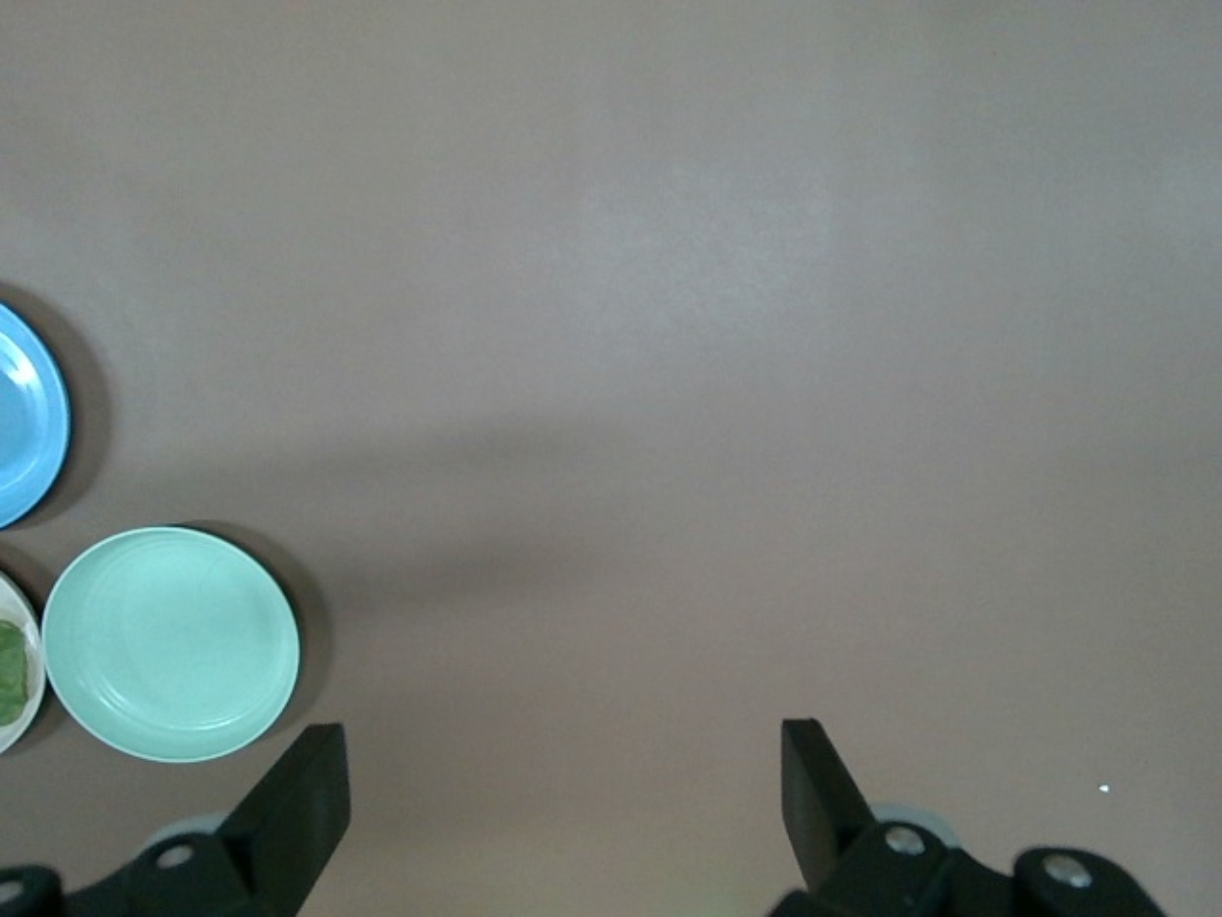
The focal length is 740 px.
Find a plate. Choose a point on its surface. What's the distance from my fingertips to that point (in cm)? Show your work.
Where the fingertips would meet: at (567, 730), depth: about 16.4 cm
Plate: at (172, 648), depth: about 59.8 cm
Ahead = object depth - fingertip depth = 59.8 - 16.4 = 43.4 cm
Right of the fingertips: about -35.1 cm
Down from the fingertips: about 9.3 cm
Straight-line distance = sqrt(ahead^2 + right^2 + down^2) = sqrt(43.4^2 + (-35.1)^2 + 9.3^2) = 56.6 cm
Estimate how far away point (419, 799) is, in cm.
63.9
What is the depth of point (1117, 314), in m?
0.593
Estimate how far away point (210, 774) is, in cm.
62.6
